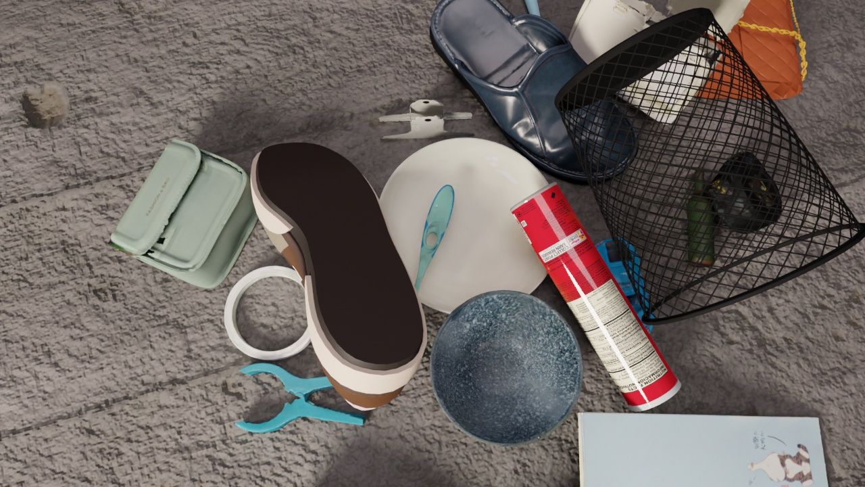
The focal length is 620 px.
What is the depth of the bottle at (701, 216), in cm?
63.4
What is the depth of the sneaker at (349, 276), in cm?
58.3
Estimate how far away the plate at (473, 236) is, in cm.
62.3
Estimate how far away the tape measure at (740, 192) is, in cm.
62.2
